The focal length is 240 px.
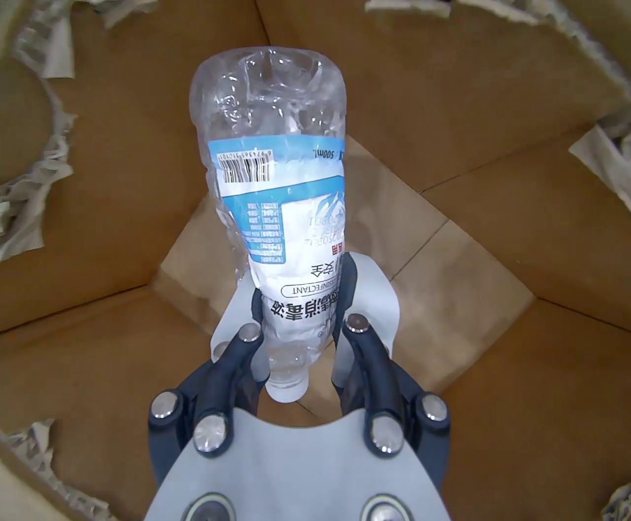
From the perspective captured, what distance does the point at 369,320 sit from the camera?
0.299 feet

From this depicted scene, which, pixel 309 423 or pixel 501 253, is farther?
pixel 309 423

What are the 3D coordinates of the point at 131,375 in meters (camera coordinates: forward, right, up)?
(0.165, -0.124, -0.079)

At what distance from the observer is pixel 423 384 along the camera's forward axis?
0.737ft

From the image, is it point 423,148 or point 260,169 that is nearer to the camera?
point 260,169

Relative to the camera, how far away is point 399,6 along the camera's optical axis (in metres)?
0.064

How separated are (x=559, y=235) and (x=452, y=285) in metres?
0.106

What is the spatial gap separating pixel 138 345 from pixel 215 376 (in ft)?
0.519

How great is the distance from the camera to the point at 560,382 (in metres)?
0.151

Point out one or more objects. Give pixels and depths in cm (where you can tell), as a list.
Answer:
- bare box floor (468, 255): 20.3 cm
- clear plastic bottle (273, 197)

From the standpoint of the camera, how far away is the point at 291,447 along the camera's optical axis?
0.191 feet

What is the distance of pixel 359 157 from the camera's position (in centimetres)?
19.8

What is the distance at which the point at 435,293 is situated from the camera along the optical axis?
21.2cm

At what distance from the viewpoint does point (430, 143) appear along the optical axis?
0.409ft

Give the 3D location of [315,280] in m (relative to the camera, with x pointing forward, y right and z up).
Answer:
(0.097, 0.002, -0.008)

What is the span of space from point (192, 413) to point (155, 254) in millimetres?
180

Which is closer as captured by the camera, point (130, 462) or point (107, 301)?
point (130, 462)

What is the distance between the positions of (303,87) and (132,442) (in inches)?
7.90
